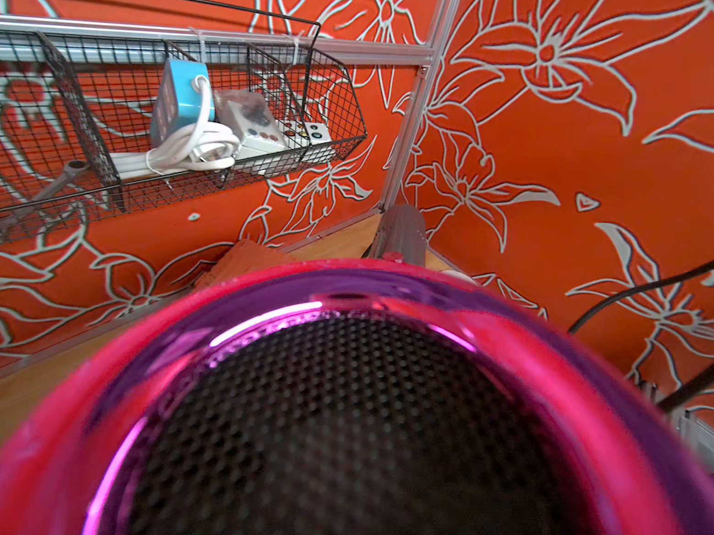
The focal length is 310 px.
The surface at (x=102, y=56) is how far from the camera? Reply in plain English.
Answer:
Somewhere near 314 mm.
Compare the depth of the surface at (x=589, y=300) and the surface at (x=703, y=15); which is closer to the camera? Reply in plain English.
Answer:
The nearer one is the surface at (x=703, y=15).
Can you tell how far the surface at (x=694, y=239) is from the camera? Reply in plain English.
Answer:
Estimated at 565 mm.
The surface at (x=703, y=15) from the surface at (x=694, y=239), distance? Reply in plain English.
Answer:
Estimated: 326 mm.
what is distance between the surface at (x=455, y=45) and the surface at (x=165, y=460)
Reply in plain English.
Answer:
Around 861 mm.
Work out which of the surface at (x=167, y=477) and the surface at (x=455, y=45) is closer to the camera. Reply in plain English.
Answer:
Looks like the surface at (x=167, y=477).
